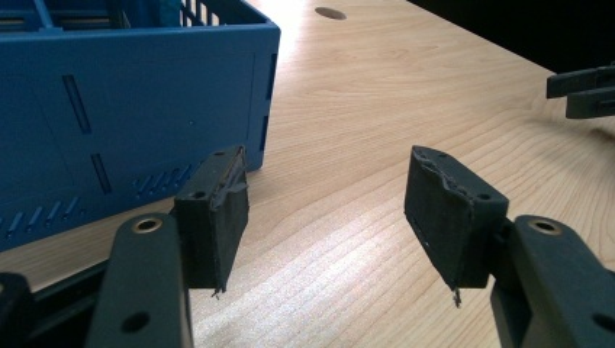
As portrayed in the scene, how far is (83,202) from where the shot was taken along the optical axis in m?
0.142

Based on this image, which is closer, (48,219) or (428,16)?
(48,219)

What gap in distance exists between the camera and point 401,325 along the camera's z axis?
147 mm

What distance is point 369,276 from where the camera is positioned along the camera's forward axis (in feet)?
0.533

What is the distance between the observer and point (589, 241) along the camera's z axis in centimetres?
21.5

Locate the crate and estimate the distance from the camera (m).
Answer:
(131, 109), 0.128 m

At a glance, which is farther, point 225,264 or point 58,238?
point 58,238

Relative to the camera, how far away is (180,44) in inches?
4.82

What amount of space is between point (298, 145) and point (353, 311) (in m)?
0.120

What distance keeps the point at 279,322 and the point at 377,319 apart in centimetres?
4.6

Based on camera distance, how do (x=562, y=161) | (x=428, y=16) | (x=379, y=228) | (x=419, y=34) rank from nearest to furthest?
1. (x=379, y=228)
2. (x=562, y=161)
3. (x=419, y=34)
4. (x=428, y=16)

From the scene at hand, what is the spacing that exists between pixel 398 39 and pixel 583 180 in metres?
0.285

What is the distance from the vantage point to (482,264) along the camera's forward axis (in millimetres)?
78

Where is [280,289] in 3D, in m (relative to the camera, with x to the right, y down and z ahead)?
(-0.013, 0.054, 0.148)

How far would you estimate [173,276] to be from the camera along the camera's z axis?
0.058 meters

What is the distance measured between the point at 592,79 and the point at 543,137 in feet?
0.250

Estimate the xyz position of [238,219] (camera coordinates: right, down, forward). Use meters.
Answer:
(-0.021, 0.014, 0.095)

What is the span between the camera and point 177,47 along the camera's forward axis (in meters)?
0.122
